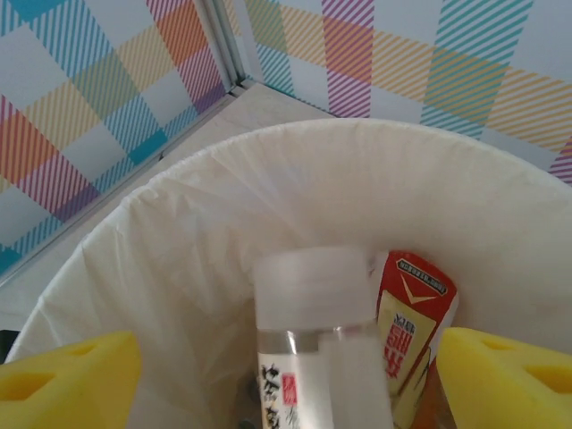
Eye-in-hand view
**Right or left: which way to slide the gripper toward the red-labelled bottle at x=416, y=304?**
right

**Right or left: which way to slide the gripper toward the thin liner at x=170, y=295?**
left

**how far do the fingers have to go forward to get to the red-labelled bottle at x=416, y=304
(Unit: millimetres)**
118 mm

**How far is the thin liner at x=170, y=295 from me, looking through this camera? (Unit: millimetres)**
229 mm

